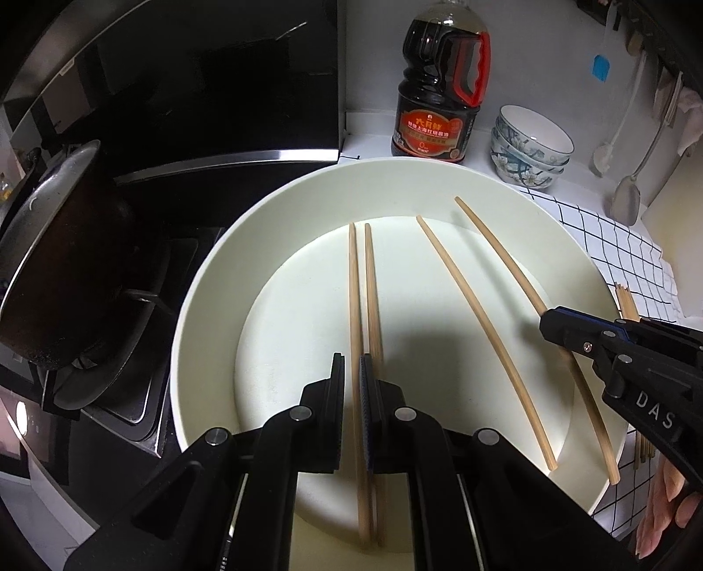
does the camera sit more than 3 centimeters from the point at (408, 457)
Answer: yes
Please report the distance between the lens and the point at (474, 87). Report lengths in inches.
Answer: 8.1
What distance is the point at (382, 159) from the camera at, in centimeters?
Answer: 18.7
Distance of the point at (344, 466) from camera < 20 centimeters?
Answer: yes
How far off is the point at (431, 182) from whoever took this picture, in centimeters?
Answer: 20.2
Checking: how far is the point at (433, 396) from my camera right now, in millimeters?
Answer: 158
